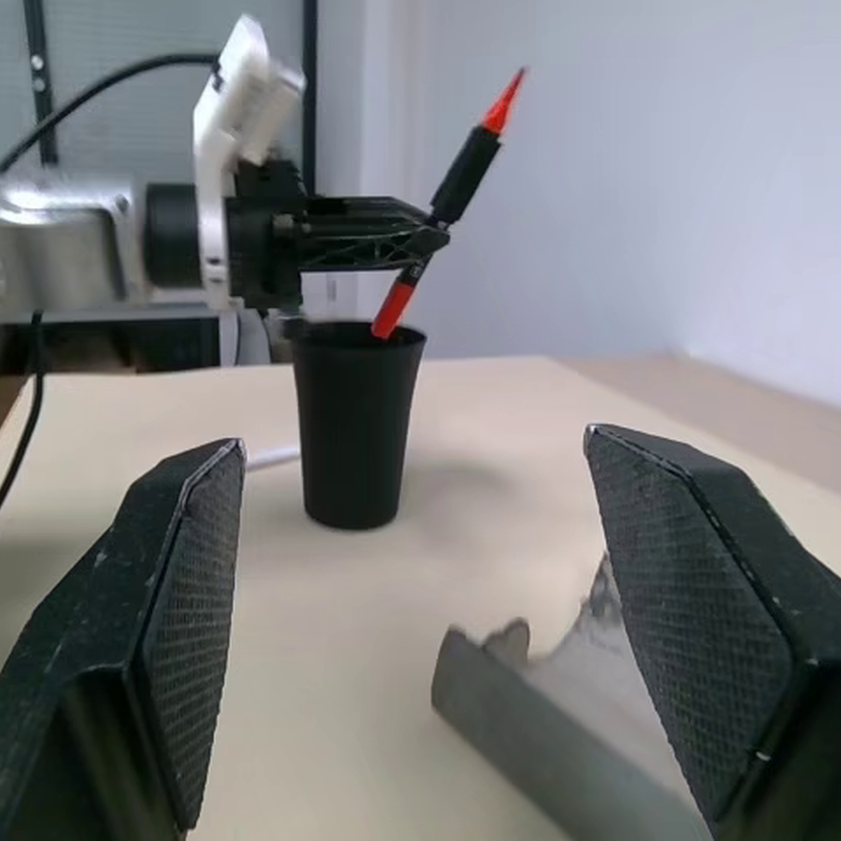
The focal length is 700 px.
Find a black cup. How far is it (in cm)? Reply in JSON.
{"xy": [347, 489], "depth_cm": 40.9}
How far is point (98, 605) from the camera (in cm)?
6.3
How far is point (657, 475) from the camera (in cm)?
8.1
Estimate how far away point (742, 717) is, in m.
0.064
